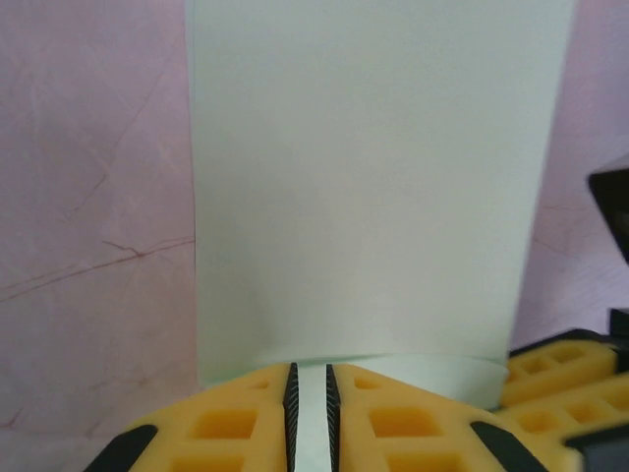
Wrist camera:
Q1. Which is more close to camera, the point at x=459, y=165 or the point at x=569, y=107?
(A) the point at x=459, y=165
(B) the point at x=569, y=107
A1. A

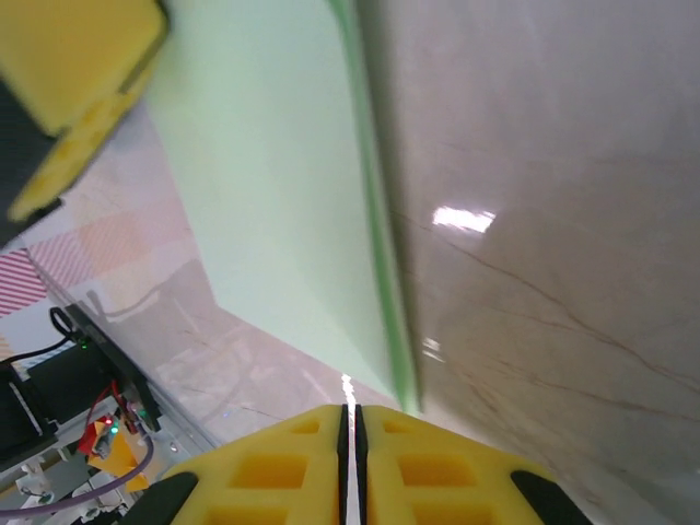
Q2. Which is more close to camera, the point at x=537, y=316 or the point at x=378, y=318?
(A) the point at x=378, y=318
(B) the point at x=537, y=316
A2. B

